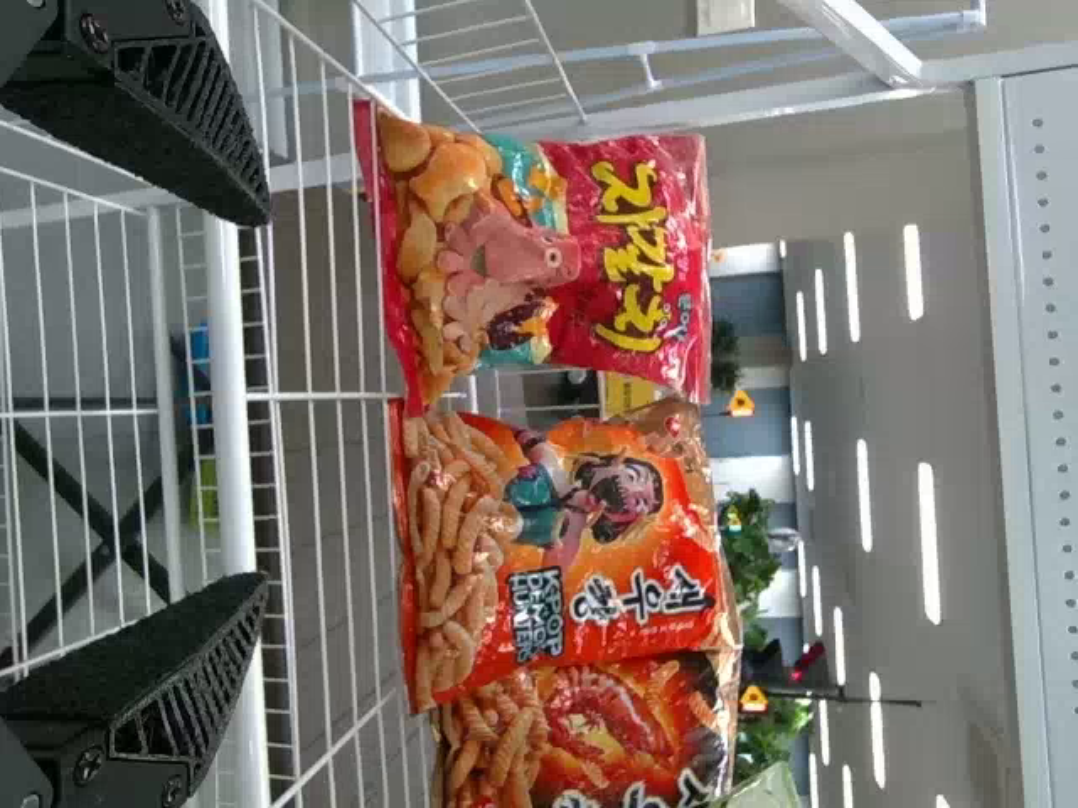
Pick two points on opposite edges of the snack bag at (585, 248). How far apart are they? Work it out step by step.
Real span: about 20.7 cm
Endpoints: (381, 257), (708, 244)
Apparent span = sqrt((708 - 381)^2 + (257 - 244)^2) = 327 px
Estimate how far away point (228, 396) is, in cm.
24.0
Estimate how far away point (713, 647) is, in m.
0.421
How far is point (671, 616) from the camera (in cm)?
40.2
